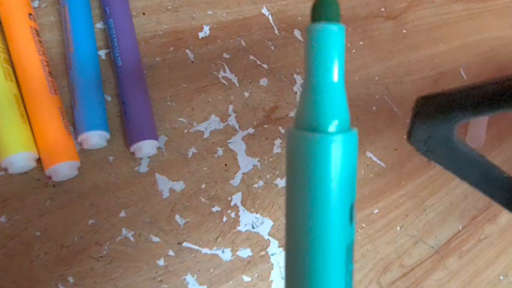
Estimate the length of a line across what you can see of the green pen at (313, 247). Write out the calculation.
Real size ≈ 1.3 cm
Endpoints: (285, 247), (353, 249)
Size in the image = √((353 - 285)² + (249 - 247)²) = 68 px
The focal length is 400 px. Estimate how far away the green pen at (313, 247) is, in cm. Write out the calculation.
Distance from the camera = focal length × real size / size in the image = 400 × 1.3 / 68 = 7.6 cm
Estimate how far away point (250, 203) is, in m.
0.250
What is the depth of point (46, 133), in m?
0.197
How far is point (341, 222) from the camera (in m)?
0.074
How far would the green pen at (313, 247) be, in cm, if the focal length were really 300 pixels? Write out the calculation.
Distance from the camera = focal length × real size / size in the image = 300 × 1.3 / 68 = 5.7 cm
